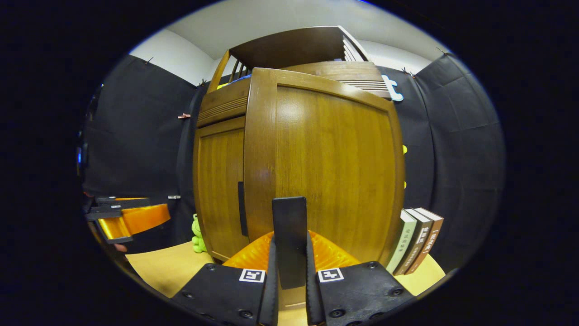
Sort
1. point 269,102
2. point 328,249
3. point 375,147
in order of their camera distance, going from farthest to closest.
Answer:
point 375,147, point 269,102, point 328,249

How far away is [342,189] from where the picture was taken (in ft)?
0.59

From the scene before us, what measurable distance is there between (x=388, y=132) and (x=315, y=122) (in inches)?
5.93

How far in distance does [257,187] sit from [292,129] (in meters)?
0.08

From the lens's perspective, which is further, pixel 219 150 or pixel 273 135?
pixel 219 150

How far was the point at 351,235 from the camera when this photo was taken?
0.598 feet

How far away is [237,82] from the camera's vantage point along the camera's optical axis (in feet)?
1.17

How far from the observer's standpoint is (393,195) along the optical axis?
0.21 metres

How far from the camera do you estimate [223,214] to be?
0.34 m

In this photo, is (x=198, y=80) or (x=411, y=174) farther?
(x=198, y=80)

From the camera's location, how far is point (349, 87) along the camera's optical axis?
0.620 ft

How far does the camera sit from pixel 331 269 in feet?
0.20

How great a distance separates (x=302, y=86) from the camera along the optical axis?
0.17 meters

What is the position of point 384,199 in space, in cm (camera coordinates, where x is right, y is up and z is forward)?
(15.9, -6.3, 20.3)

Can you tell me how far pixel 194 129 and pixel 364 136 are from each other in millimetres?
1130

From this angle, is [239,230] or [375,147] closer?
[375,147]

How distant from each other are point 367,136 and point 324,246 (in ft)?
0.60

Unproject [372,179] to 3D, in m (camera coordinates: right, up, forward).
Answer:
(0.124, -0.022, 0.195)

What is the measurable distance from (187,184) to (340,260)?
110.9 centimetres

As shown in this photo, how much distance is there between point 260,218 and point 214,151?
0.990ft

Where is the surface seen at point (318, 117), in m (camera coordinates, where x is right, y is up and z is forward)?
(0.036, 0.071, 0.173)

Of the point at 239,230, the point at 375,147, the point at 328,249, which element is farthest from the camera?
the point at 239,230

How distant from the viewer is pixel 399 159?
215 millimetres
